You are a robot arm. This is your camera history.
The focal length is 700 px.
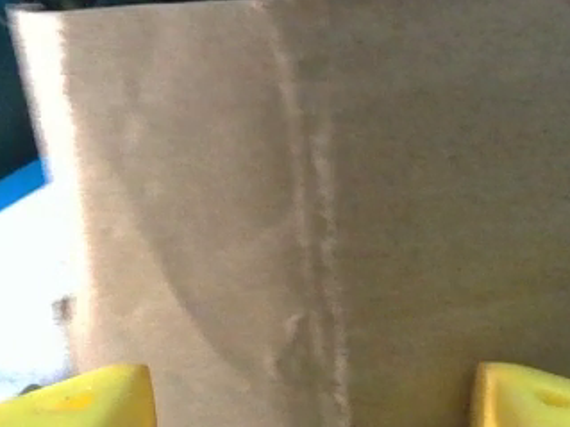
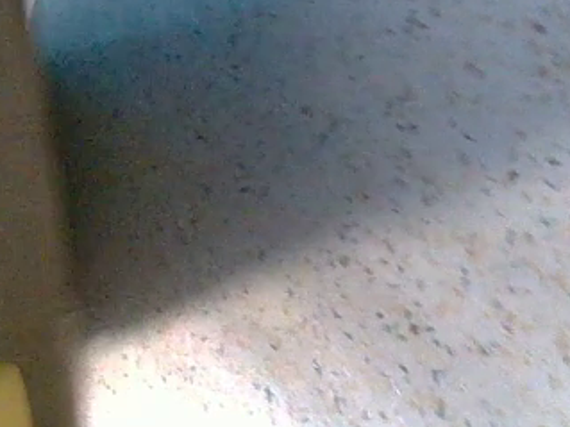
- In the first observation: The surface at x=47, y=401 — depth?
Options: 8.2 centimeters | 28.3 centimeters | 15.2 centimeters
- 8.2 centimeters
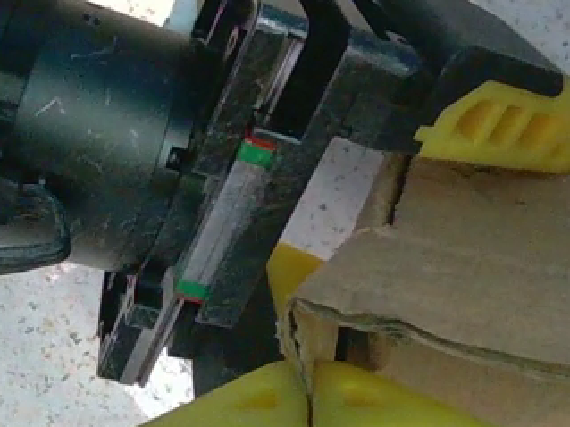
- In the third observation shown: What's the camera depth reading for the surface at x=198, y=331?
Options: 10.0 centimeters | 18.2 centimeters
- 18.2 centimeters
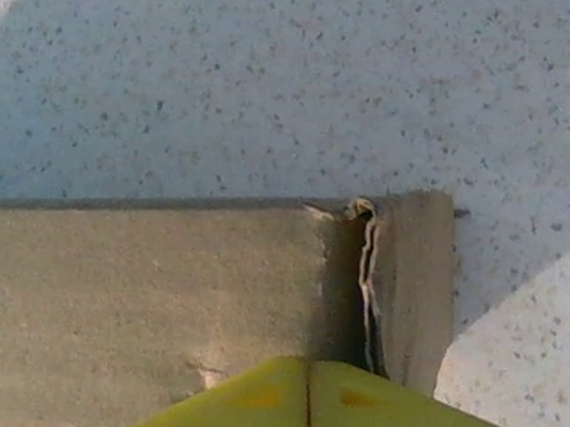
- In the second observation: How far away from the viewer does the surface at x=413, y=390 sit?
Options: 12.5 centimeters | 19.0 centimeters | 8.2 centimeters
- 19.0 centimeters
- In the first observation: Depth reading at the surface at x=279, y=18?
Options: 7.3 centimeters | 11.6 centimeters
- 7.3 centimeters
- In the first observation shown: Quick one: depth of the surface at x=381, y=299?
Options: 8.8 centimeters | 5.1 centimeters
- 8.8 centimeters
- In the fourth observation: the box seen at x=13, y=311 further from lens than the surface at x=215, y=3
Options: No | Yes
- No
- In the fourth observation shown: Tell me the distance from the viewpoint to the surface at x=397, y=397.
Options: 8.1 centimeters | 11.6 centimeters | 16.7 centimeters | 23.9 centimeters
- 8.1 centimeters
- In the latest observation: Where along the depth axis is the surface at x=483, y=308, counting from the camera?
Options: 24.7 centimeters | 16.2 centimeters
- 24.7 centimeters
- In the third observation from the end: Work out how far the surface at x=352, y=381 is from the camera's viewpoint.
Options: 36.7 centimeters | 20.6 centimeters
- 20.6 centimeters
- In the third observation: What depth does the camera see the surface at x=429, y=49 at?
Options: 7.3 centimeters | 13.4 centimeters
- 13.4 centimeters
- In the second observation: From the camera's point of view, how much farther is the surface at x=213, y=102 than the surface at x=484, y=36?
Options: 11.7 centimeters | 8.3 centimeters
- 8.3 centimeters
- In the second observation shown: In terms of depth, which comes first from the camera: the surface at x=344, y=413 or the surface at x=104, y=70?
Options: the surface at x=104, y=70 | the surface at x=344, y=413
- the surface at x=344, y=413
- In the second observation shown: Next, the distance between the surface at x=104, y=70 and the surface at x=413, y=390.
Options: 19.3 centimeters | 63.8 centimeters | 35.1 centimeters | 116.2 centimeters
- 19.3 centimeters
